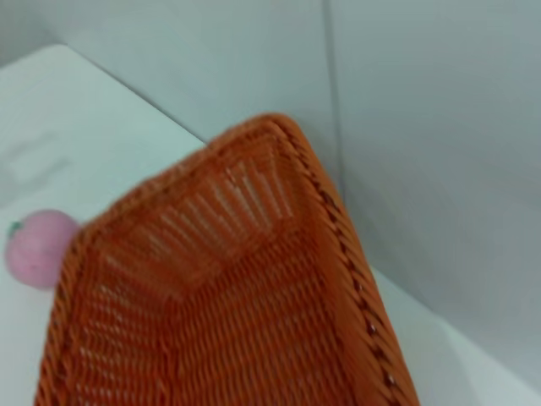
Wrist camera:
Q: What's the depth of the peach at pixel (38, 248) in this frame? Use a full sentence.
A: The camera sees the peach at pixel (38, 248) at a depth of 433 millimetres.
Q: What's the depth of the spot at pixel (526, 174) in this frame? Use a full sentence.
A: The camera sees the spot at pixel (526, 174) at a depth of 261 millimetres.
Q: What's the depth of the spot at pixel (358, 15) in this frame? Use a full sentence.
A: The camera sees the spot at pixel (358, 15) at a depth of 278 millimetres.
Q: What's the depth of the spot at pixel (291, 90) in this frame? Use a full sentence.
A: The camera sees the spot at pixel (291, 90) at a depth of 374 millimetres.
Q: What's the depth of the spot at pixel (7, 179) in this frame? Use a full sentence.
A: The camera sees the spot at pixel (7, 179) at a depth of 575 millimetres.
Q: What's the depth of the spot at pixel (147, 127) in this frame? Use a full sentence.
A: The camera sees the spot at pixel (147, 127) at a depth of 604 millimetres.
